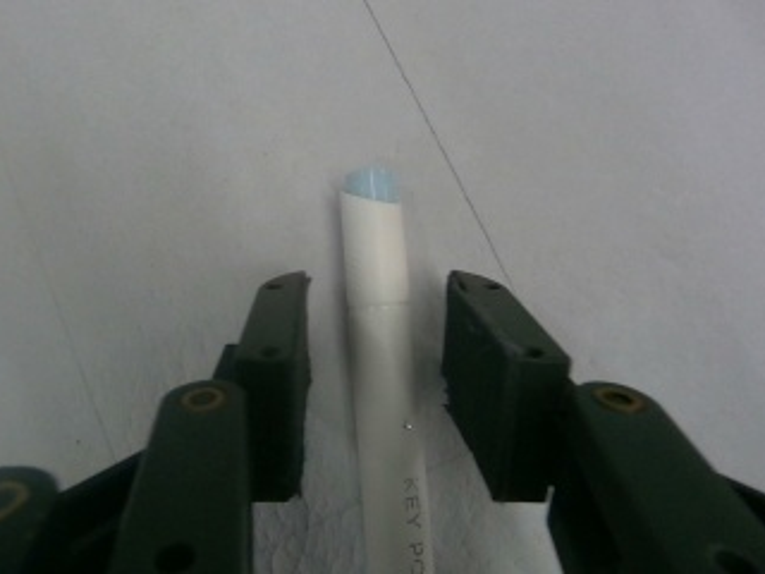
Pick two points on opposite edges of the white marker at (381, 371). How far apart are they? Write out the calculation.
Actual span ≈ 1.2 cm
Endpoints: (352, 374), (412, 369)
Apparent span = sqrt((412 - 352)^2 + (374 - 369)^2) = 60 px
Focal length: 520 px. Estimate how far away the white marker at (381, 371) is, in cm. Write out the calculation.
Distance from the camera = focal length * actual span / apparent span = 520 * 1.2 / 60 = 10.4 cm
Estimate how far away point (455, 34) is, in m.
0.12
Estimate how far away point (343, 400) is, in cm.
10.8
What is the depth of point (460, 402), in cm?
9.1
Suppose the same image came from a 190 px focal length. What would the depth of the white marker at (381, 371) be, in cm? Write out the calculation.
Distance from the camera = focal length * actual span / apparent span = 190 * 1.2 / 60 = 3.8 cm
